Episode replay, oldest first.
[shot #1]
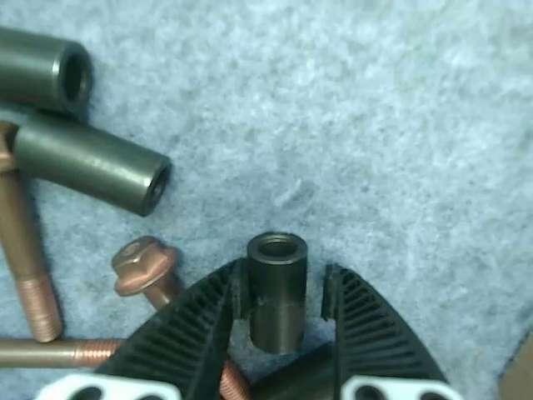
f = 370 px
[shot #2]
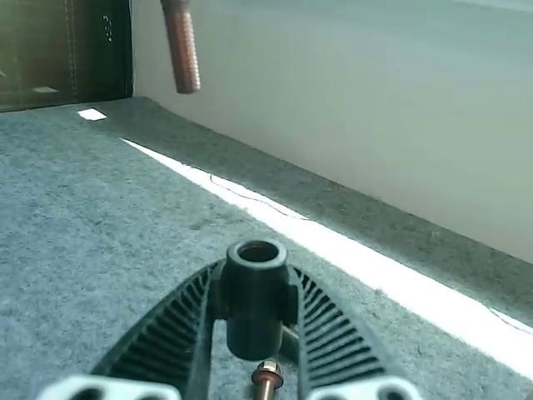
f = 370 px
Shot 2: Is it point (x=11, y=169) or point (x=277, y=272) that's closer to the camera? point (x=277, y=272)
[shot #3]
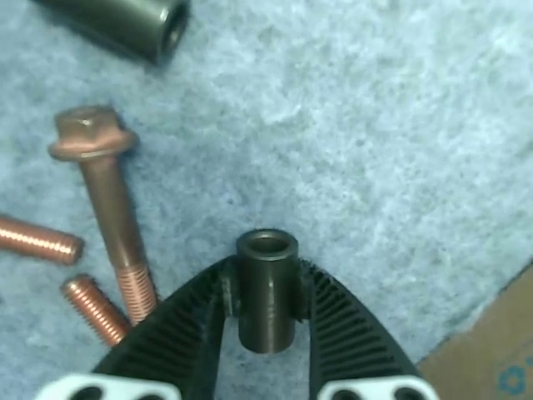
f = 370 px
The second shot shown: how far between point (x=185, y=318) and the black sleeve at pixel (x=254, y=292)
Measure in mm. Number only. 21
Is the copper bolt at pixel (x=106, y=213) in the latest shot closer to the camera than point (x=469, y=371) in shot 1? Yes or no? Yes.
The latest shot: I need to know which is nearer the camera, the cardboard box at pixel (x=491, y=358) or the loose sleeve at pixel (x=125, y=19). loose sleeve
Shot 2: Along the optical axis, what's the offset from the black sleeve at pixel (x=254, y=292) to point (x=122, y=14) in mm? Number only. 586
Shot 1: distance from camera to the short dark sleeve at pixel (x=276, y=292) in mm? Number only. 104
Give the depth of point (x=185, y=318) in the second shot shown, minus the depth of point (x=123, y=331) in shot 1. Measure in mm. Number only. -39
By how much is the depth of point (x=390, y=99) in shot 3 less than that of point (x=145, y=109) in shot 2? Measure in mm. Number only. 597
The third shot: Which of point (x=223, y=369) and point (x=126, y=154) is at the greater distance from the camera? point (x=223, y=369)
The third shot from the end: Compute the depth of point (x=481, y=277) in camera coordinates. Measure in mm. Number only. 119
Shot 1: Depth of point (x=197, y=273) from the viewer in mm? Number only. 123
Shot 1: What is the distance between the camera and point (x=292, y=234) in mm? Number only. 115
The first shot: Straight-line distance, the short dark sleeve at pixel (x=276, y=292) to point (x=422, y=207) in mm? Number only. 49
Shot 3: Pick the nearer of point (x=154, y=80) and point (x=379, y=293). point (x=154, y=80)
